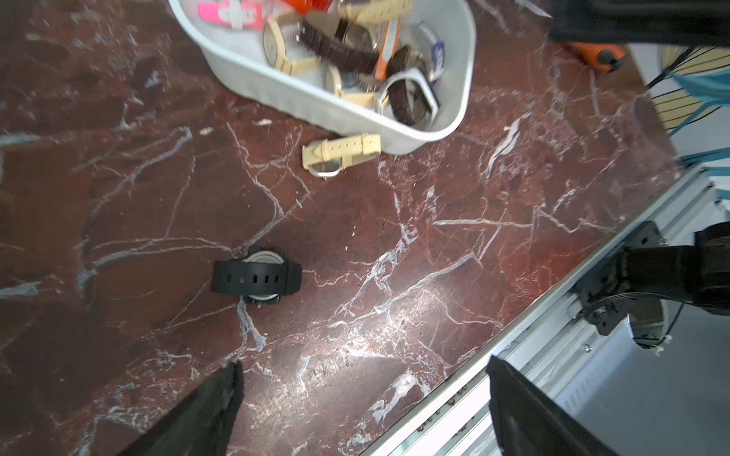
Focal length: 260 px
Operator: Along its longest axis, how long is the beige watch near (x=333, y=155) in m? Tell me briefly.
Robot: The longest visible dimension of the beige watch near (x=333, y=155) is 0.075 meters.
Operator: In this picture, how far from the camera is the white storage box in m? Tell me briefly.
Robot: The z-distance from the camera to the white storage box is 0.204 meters.
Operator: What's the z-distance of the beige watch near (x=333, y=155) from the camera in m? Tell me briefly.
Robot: The camera is separated from the beige watch near (x=333, y=155) by 0.226 meters.
